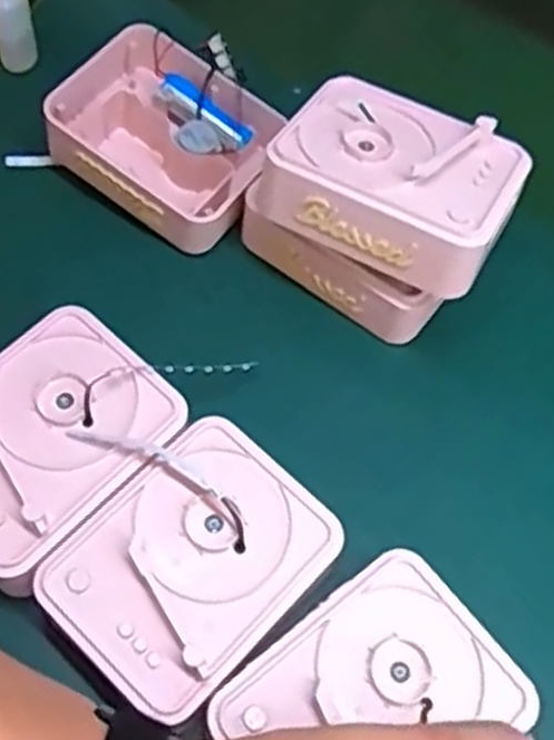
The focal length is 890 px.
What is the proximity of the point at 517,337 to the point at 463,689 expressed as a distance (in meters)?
0.229

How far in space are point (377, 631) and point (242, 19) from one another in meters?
0.584

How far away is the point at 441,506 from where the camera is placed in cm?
53.0

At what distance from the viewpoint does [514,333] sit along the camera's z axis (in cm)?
54.9

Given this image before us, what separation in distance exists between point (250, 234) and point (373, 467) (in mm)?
162

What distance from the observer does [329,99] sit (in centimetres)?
49.7

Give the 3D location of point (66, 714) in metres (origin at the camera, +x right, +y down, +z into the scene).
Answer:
(-0.075, 0.122, 0.316)

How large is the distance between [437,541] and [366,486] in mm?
55

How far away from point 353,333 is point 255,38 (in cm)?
38.0

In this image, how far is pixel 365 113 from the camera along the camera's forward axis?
1.590ft

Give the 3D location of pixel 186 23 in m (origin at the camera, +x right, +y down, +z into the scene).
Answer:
(-0.076, -0.289, 0.733)

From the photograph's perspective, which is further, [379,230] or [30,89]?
[30,89]

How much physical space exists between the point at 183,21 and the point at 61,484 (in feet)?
1.496

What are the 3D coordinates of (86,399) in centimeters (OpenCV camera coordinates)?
(-9.6, 1.4, 44.5)

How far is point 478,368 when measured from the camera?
0.544 meters

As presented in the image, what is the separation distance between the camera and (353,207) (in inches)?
17.92

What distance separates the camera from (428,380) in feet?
1.802

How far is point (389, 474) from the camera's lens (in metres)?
0.548

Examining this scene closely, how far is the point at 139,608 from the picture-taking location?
15.85 inches
